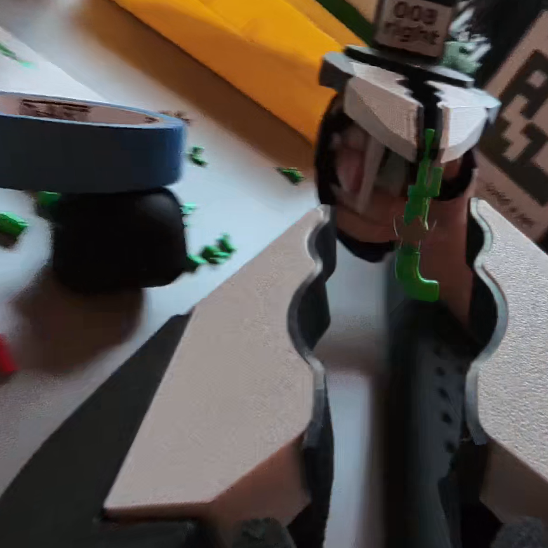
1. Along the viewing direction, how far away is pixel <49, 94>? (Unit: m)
about 0.339 m
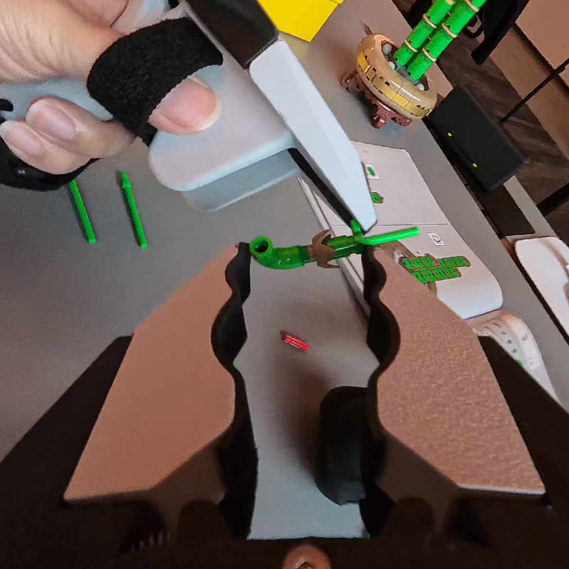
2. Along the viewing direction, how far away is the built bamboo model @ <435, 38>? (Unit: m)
about 0.388 m
